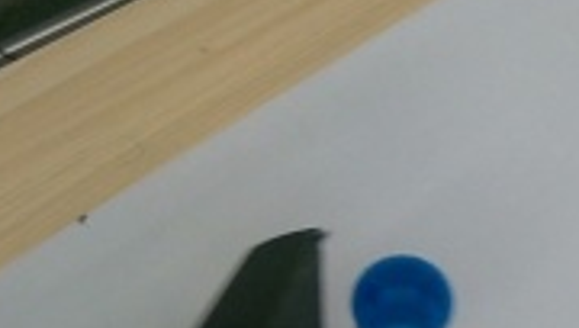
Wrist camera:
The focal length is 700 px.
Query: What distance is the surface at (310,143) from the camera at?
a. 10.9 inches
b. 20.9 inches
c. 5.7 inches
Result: a.
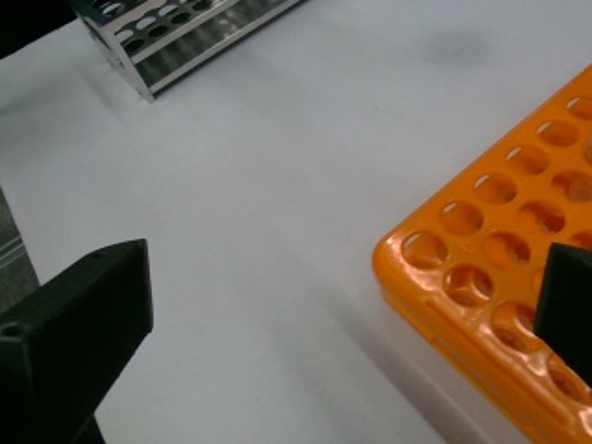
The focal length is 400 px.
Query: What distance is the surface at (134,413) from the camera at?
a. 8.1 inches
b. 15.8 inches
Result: a.
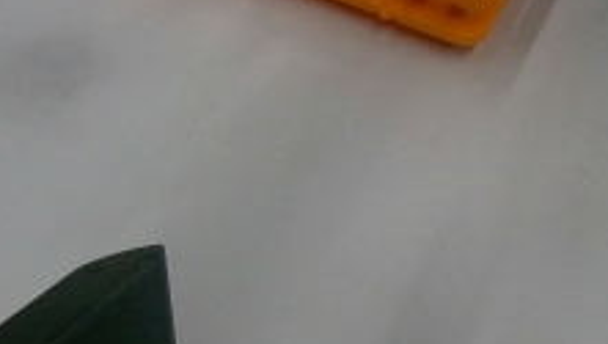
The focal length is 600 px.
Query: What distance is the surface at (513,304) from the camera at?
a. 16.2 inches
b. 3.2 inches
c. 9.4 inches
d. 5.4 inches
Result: c.
